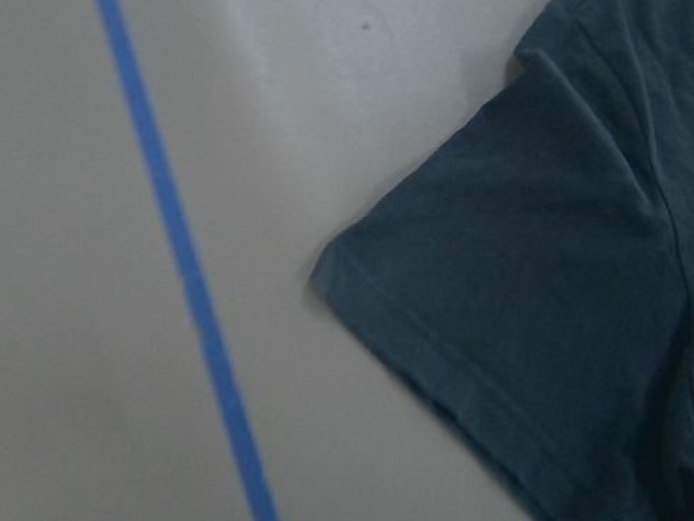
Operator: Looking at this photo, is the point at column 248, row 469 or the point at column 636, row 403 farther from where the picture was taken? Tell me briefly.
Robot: The point at column 636, row 403 is deeper.
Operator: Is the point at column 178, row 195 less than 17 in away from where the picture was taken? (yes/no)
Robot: Yes.
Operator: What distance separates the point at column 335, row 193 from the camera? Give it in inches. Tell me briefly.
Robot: Close to 12 in.
